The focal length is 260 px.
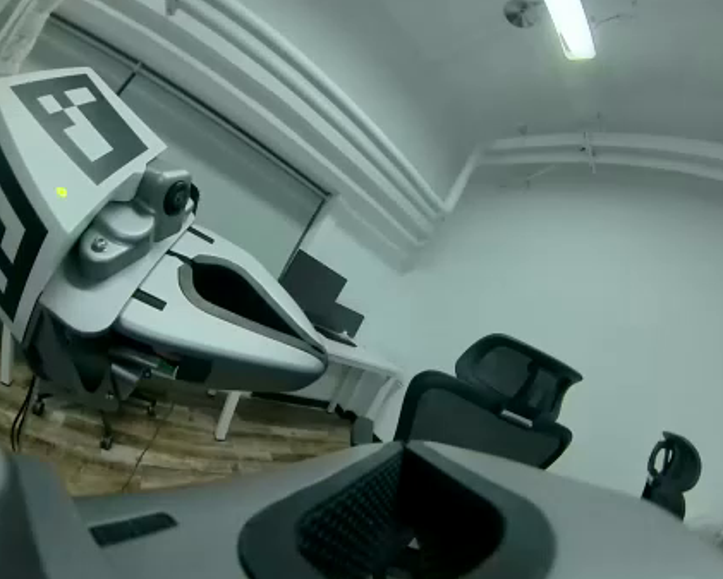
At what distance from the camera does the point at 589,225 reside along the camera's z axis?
4.456 feet

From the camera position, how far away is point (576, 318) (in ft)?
4.062

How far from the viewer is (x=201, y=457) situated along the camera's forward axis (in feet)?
3.480

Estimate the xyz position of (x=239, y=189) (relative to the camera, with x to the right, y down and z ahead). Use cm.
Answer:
(-87.7, -71.9, 178.3)

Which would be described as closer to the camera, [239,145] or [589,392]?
[589,392]

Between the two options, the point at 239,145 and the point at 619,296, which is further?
the point at 239,145

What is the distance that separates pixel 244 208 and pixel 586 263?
236.0cm

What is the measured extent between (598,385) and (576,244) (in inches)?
36.81

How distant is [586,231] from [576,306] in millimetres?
562

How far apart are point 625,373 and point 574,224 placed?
1058 mm

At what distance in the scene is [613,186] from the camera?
4.260 feet

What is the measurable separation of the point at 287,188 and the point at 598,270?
7.388ft

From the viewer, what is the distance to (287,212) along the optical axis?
2.014 m

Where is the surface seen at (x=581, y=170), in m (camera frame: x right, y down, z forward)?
(1.646, -0.981, 1.522)

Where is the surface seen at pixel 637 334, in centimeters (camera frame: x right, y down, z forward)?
(151.0, 20.2, 94.3)

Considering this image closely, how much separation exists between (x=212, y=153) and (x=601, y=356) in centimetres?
275.4

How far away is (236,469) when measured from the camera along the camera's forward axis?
111.2 centimetres

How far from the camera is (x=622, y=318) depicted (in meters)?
1.037

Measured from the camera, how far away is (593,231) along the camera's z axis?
1331 millimetres

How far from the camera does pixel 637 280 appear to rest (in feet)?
3.379
